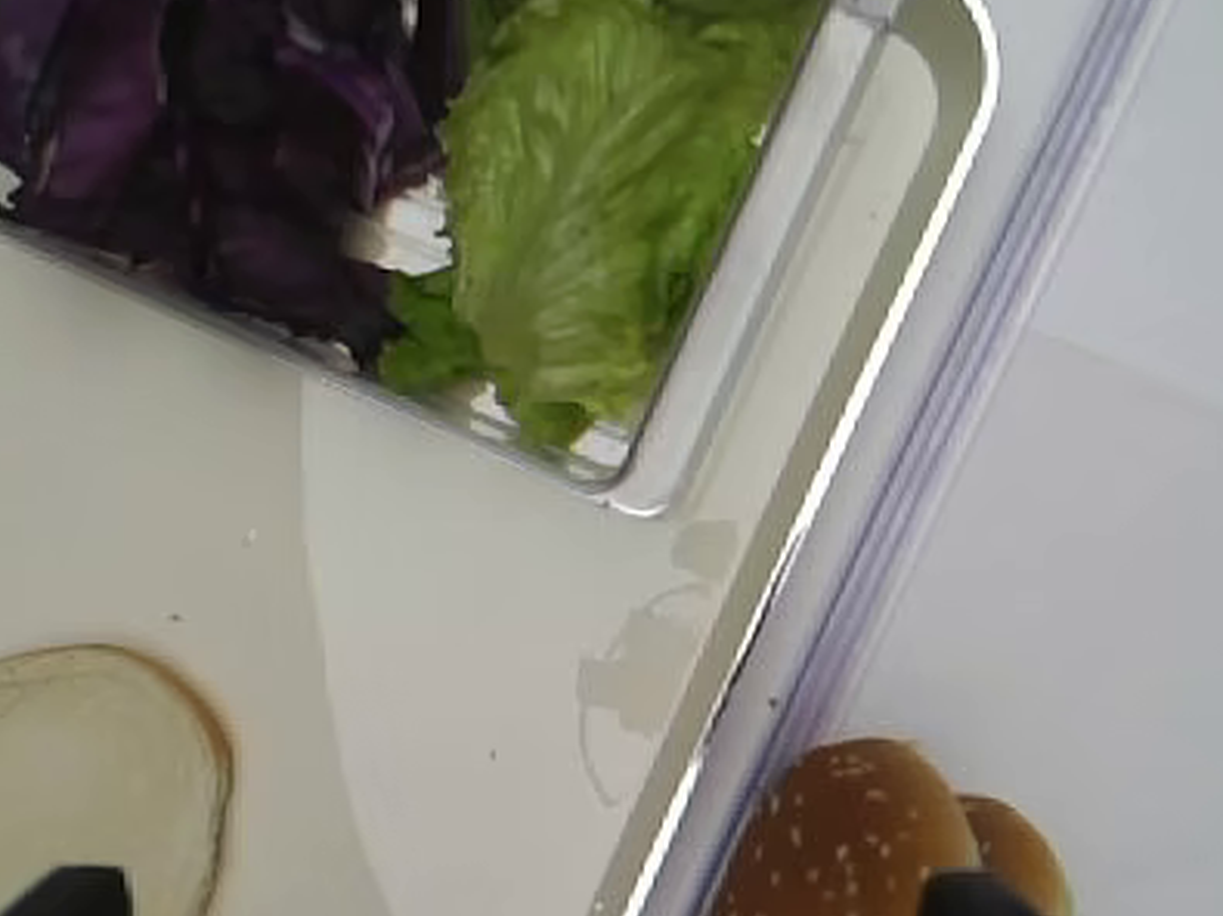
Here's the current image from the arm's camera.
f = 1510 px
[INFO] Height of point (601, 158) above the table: 1.9 inches
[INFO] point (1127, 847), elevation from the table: 0.0 inches
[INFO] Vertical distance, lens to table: 14.5 inches
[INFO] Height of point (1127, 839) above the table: 0.0 inches
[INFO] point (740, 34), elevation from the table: 0.9 inches
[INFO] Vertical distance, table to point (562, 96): 1.7 inches
